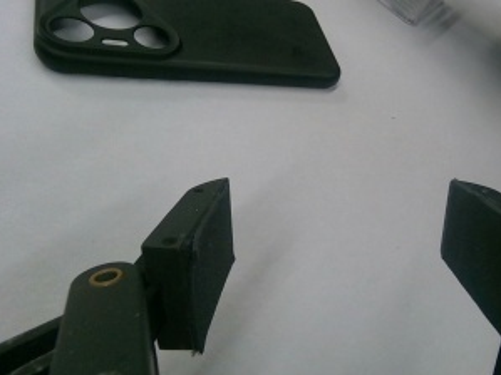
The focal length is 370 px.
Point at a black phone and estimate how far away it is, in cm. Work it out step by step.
Location: (190, 41)
Edges: (33, 29), (329, 45)
Apparent size = √((329 - 33)² + (45 - 29)²) = 296 px
True size ≈ 16.3 cm
Depth = focal length × true size / apparent size = 370 × 16.3 / 296 = 20.4 cm
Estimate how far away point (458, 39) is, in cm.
34.1
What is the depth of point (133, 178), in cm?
15.8
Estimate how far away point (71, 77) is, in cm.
17.2
